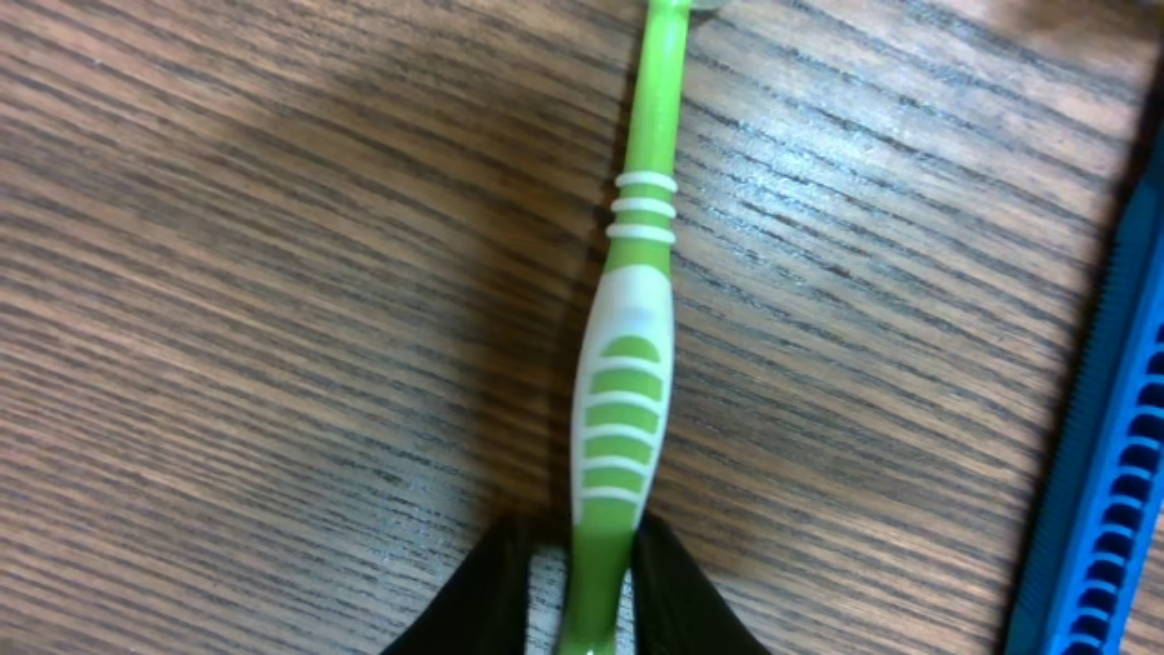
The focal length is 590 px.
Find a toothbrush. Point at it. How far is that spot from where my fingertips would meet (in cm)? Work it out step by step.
Where the fingertips would meet: at (578, 538), depth ≈ 9.5 cm
Toothbrush: at (628, 344), depth ≈ 8.0 cm
Ahead = object depth - fingertip depth = 8.0 - 9.5 = -1.5 cm
Right of the fingertips ≈ 0.7 cm
Down from the fingertips ≈ -3.2 cm
Straight-line distance = √(ahead² + right² + down²) = √((-1.5)² + 0.7² + (-3.2)²) = 3.6 cm
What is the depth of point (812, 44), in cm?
8.3
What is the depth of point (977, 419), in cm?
9.1
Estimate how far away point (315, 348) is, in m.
0.095
